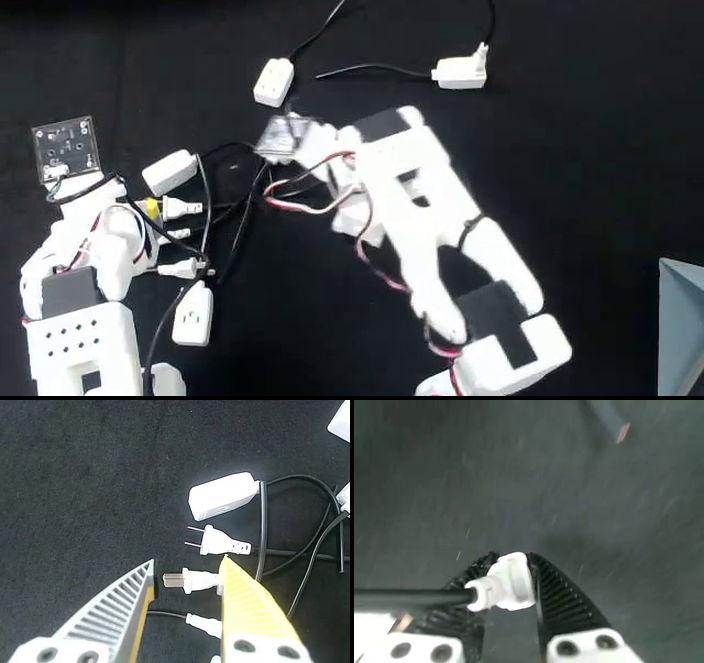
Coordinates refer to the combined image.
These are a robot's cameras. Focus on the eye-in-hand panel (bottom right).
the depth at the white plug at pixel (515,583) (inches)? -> Roughly 4.6 inches.
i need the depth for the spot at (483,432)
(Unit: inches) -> The spot at (483,432) sits about 5.1 inches away.
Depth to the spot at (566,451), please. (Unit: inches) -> That's 5.3 inches.
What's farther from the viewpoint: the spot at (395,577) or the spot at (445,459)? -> Probably the spot at (395,577).
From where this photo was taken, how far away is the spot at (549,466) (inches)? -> 5.4 inches or so.
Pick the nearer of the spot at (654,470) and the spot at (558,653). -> Closer: the spot at (558,653)
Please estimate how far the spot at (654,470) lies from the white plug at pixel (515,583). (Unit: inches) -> Roughly 3.8 inches in a straight line.
